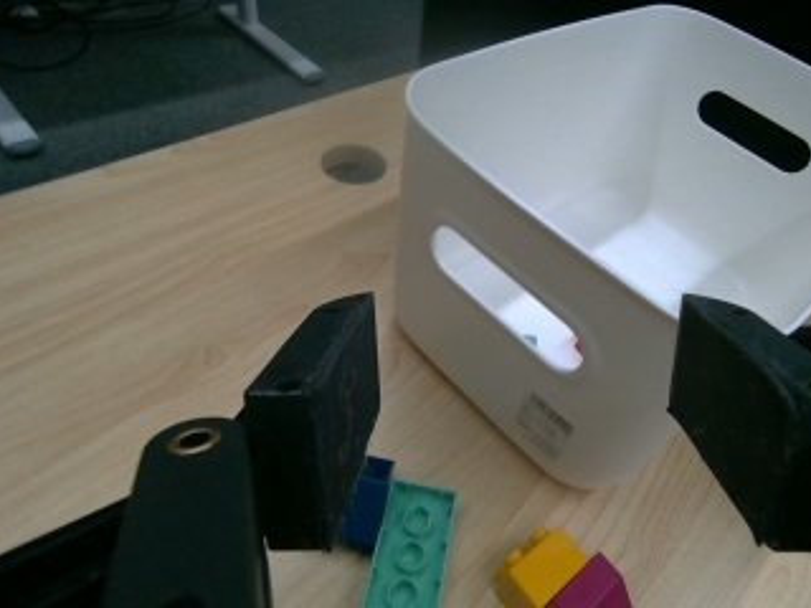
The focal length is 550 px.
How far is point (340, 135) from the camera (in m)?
0.441
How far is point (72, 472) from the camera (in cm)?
24.4
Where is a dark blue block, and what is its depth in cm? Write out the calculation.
Position in the image: (368, 502)
Edges: (354, 547), (383, 458)
Size in pixels = √((383 - 354)² + (547 - 458)²) = 94 px
Physical size ≈ 4.3 cm
Distance from the camera = focal length × physical size / size in pixels = 550 × 4.3 / 94 = 25.2 cm
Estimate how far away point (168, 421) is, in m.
0.267
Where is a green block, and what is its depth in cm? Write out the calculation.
Position in the image: (411, 545)
Edges: (378, 542), (448, 557)
Size in pixels = √((448 - 378)² + (557 - 542)²) = 72 px
Physical size ≈ 3.2 cm
Distance from the camera = focal length × physical size / size in pixels = 550 × 3.2 / 72 = 24.4 cm
